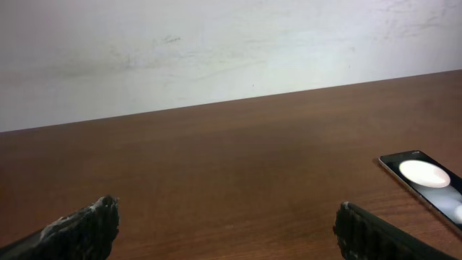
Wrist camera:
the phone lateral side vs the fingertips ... right
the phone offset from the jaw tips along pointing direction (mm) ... 181
